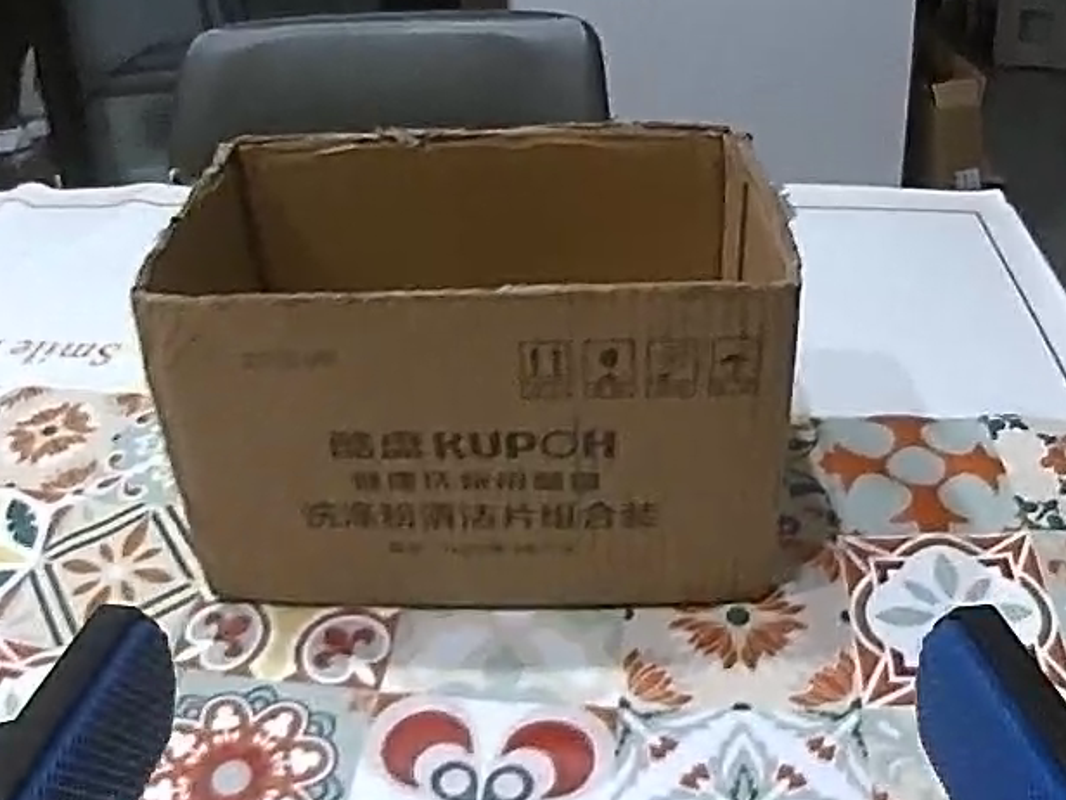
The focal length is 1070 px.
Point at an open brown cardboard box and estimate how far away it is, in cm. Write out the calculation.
Position in the image: (488, 406)
Edge pixels: (142, 355), (795, 355)
Apparent span = 795 - 142 = 653 px
True span ~ 23.2 cm
Depth = focal length * true span / apparent span = 1070 * 23.2 / 653 = 38.0 cm
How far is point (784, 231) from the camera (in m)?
0.382
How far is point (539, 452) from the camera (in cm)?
38.4
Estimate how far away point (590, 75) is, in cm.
84.1
